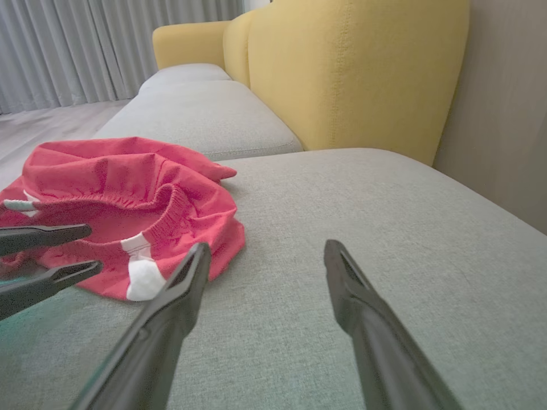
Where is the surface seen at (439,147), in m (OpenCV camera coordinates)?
(0.417, -0.145, 0.732)

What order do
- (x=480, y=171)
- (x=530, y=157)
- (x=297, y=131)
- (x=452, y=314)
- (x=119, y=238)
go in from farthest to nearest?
(x=297, y=131) > (x=480, y=171) > (x=530, y=157) > (x=119, y=238) > (x=452, y=314)

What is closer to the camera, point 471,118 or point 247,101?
point 471,118

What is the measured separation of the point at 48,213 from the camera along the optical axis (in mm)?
235

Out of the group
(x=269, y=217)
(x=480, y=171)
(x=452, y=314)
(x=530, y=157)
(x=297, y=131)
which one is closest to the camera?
(x=452, y=314)

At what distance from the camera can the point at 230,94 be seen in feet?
3.522

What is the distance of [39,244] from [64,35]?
3.840 metres

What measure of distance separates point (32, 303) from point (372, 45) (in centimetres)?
63.7

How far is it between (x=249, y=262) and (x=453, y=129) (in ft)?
2.209

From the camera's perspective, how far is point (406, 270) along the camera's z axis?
0.794 ft

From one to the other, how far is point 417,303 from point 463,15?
2.053 feet

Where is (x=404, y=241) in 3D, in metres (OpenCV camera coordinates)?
(0.126, 0.036, 0.273)

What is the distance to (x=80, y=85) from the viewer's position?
3.151 metres

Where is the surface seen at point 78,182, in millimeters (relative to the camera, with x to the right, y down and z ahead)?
(-178, -21, 249)

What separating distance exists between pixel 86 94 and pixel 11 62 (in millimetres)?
771

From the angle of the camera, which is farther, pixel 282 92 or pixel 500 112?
pixel 282 92

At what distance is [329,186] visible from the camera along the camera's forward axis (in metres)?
0.369

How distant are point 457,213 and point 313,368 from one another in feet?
0.834

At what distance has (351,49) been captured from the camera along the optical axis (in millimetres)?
564

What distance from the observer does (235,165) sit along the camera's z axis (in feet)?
1.487

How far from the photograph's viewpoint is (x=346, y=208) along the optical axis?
0.322 metres

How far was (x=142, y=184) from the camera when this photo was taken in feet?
0.861

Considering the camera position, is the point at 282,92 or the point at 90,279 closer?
the point at 90,279
